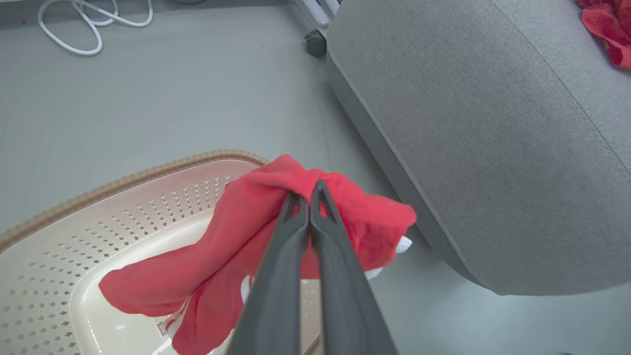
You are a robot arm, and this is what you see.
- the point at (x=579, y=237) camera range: 25 centimetres
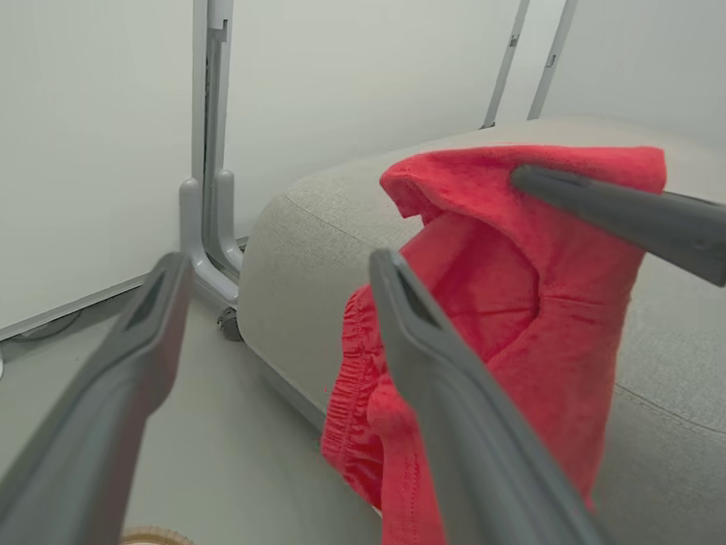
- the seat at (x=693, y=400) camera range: 38 centimetres
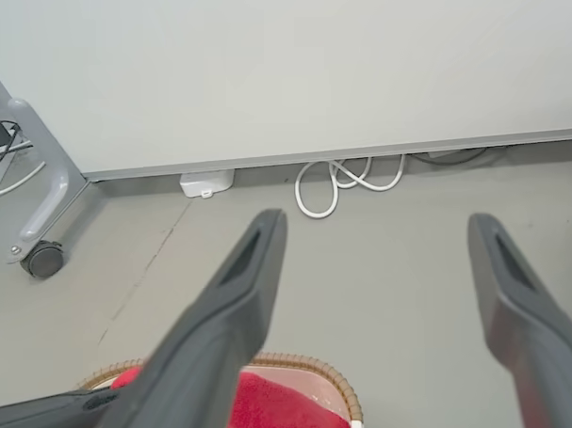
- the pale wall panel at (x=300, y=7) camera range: 61 centimetres
